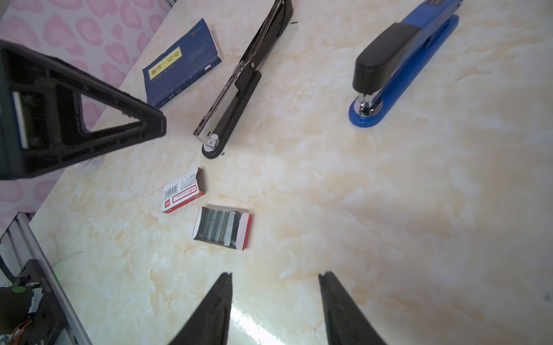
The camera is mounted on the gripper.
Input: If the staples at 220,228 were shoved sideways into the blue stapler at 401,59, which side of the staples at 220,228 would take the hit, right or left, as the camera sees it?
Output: right
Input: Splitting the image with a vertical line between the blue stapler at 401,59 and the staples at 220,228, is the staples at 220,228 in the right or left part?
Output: left
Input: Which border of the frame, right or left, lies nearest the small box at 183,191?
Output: left
